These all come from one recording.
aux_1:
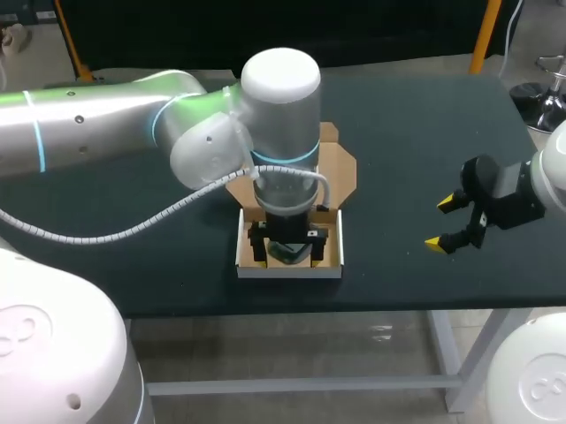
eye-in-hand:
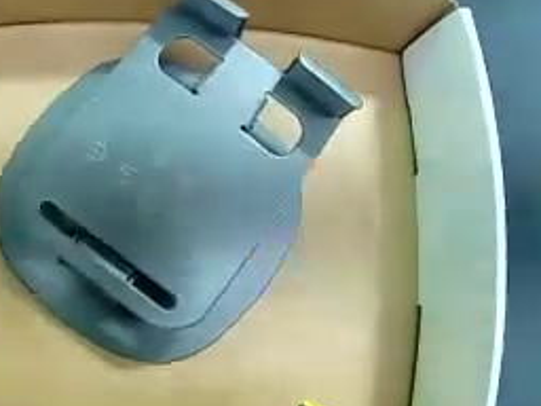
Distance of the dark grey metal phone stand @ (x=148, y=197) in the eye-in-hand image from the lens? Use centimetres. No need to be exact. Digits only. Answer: 11
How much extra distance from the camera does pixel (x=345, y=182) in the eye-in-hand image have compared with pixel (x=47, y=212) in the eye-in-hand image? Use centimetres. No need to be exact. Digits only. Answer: 4
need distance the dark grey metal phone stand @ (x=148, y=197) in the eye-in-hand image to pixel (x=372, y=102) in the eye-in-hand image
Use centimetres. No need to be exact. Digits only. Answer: 9
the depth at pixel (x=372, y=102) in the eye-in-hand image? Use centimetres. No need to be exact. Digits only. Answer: 15
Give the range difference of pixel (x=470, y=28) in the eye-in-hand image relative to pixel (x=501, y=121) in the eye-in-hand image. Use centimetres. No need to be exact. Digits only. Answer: -5
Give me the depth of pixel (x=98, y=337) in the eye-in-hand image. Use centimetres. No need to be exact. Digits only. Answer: 11
